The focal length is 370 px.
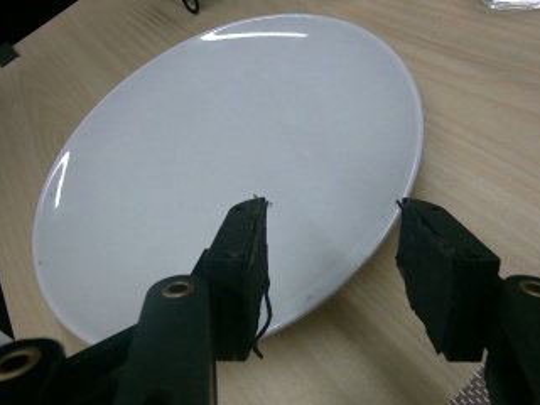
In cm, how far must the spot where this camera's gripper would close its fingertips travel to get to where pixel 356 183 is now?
5.5

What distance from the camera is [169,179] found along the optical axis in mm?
209

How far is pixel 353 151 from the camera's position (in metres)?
0.17

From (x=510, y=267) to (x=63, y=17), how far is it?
47.2 centimetres

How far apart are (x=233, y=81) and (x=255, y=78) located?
1.5 cm

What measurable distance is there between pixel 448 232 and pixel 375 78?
0.12 meters

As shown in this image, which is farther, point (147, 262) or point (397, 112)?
point (147, 262)

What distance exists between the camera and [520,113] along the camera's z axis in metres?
0.16

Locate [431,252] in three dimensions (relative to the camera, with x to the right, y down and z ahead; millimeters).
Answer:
(35, 11, 77)

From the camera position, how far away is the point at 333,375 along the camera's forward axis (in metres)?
0.13

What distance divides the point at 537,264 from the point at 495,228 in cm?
1.9

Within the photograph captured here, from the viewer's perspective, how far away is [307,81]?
0.683 ft

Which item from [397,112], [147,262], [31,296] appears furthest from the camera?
[31,296]

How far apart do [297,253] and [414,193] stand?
0.06 meters

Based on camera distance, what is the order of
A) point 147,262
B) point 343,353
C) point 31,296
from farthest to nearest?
point 31,296 → point 147,262 → point 343,353

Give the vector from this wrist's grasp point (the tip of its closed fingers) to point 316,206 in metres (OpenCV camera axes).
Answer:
(0.003, -0.007, 0.054)

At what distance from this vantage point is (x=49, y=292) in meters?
0.17

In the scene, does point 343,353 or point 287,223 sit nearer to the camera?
point 343,353

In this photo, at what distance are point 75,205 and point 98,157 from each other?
0.110 ft

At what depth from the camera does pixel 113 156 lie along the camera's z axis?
0.747 ft

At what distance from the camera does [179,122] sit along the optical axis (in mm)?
231

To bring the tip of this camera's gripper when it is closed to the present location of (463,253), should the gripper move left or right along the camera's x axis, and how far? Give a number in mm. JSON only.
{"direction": "right", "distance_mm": 19}

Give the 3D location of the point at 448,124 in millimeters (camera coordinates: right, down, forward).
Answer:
(86, -38, 170)

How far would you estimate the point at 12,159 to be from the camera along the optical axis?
0.29 m

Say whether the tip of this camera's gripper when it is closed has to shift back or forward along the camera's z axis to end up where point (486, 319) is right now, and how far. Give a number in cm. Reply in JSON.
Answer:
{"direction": "back", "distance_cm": 4.2}

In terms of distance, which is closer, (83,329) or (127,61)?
(83,329)

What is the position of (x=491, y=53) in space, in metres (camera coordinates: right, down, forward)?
(0.117, -0.079, 0.183)
